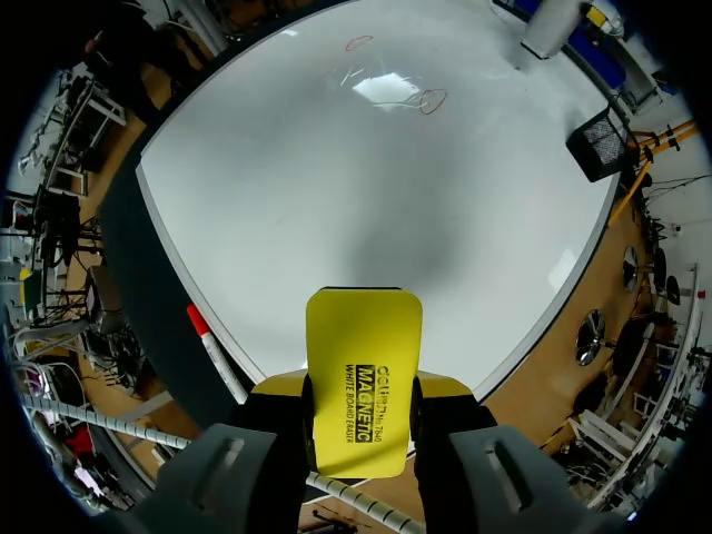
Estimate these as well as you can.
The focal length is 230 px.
1. Is the flat yellow rectangular eraser at column 366, row 379 more in the foreground than the spot at column 287, row 205? Yes or no?
Yes.
2. Is it the case that the spot at column 535, row 220 lies farther from the camera than the spot at column 371, row 318? Yes or no?
Yes.
3. How far does the spot at column 190, row 257 lie from the point of view of this shot?
215 mm.
4. Determine whether the spot at column 536, row 140 is located at a distance greater than 150 mm from the camera. Yes or no?
Yes.
5. Guess how far the spot at column 215, row 185 is from the lens.
215 mm.
